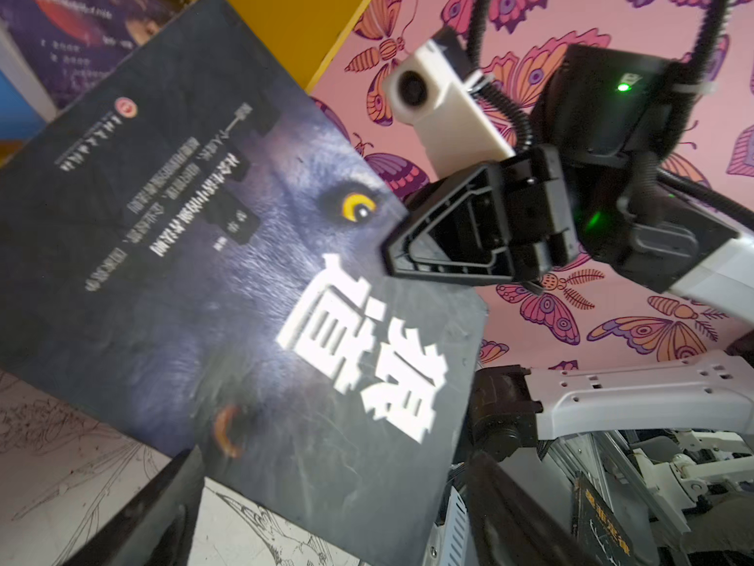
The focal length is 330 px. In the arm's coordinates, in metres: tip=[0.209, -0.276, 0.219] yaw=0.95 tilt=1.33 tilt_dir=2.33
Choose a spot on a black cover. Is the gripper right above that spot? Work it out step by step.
Black cover: at (140, 335)
Going straight down, the gripper lands at: (256, 509)
Error right in the image ≈ -0.057 m
Error up in the image ≈ 0.035 m
Image right, in the arm's axes = (cos(yaw), sin(yaw)) = (cos(0.95), sin(0.95)) = (0.582, 0.813)
Image up, in the arm's axes = (-sin(yaw), cos(yaw)) = (-0.813, 0.582)
Move = error right × image right + error up × image up = -0.057 × (0.582, 0.813) + 0.035 × (-0.813, 0.582) = (-0.062, -0.026) m
Goal = tip + move = (0.209, -0.276) + (-0.062, -0.026) = (0.147, -0.302) m
Distance to move = √((-0.062)² + (-0.026)²) = 0.067 m
Lined up (within 0.02 m)? 0.067 ≥ 0.02, so no
